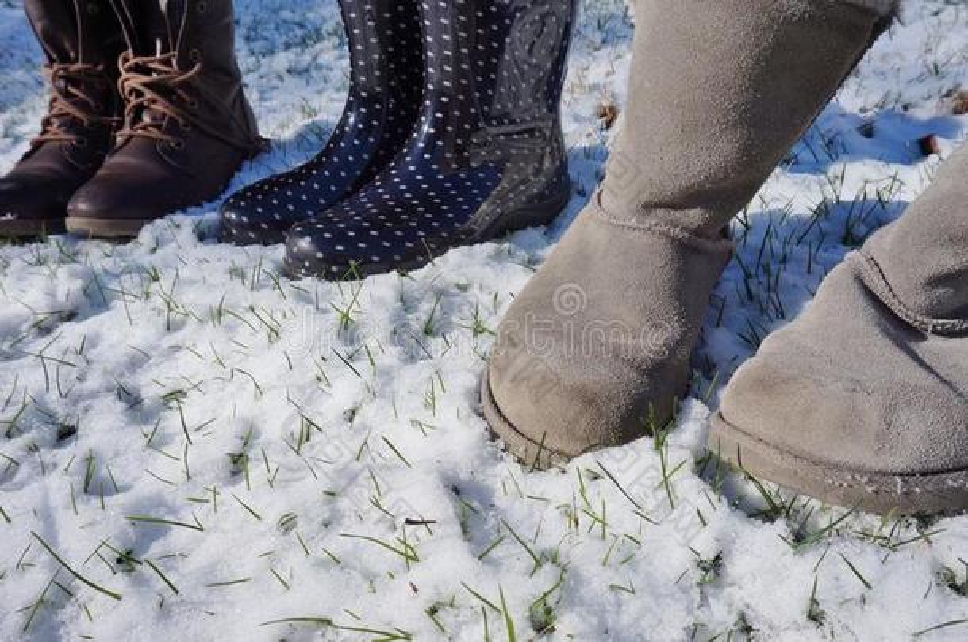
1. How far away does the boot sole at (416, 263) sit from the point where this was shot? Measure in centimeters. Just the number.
89
